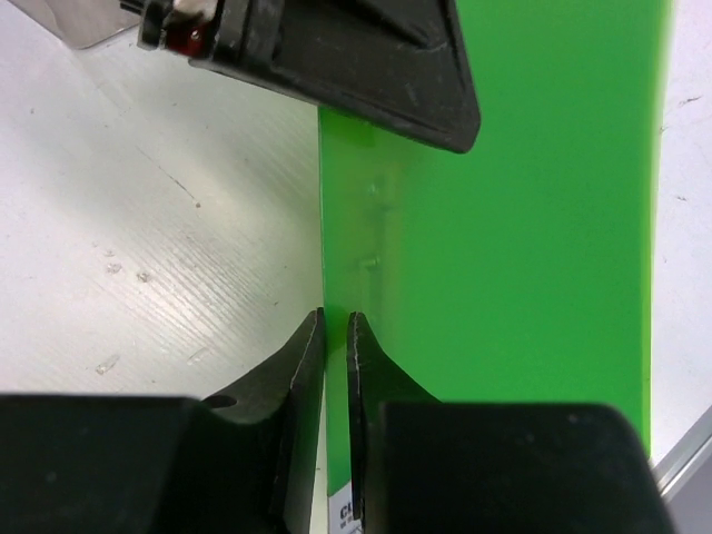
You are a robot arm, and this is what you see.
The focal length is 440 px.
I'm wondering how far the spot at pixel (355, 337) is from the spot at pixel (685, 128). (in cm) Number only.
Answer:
27.6
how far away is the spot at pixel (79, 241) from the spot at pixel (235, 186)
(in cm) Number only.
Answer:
8.5
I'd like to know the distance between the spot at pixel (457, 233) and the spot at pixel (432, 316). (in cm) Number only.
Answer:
4.2
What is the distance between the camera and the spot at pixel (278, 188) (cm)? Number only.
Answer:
23.6
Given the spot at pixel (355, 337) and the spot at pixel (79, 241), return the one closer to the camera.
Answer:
spot at pixel (355, 337)
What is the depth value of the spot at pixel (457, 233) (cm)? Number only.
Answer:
20.6
